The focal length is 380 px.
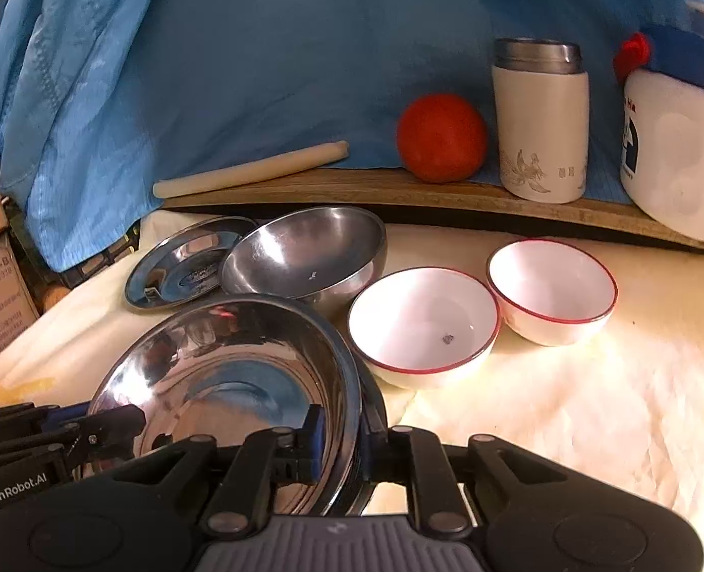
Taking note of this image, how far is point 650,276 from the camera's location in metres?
0.212

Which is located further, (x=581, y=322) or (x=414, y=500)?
(x=581, y=322)

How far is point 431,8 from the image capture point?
215 millimetres

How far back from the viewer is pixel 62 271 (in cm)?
35.2

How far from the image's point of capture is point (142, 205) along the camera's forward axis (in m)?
0.407

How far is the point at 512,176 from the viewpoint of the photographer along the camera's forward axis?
0.238m

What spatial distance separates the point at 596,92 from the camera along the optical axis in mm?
204

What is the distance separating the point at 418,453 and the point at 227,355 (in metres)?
0.146

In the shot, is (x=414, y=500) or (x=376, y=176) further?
(x=376, y=176)

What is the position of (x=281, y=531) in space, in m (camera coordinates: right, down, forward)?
(-0.011, 0.039, 0.050)

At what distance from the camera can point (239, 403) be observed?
185 mm

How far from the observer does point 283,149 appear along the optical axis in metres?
0.383

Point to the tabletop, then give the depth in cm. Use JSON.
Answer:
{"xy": [586, 427], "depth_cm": 16.3}

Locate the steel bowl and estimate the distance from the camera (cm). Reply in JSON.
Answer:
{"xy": [304, 255], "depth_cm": 30.8}

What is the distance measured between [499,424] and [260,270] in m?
0.210

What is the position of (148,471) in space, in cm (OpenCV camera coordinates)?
(-4.5, 4.0, 6.7)

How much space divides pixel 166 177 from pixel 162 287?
0.466 feet

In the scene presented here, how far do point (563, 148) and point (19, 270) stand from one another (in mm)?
541

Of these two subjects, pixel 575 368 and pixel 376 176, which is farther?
pixel 376 176
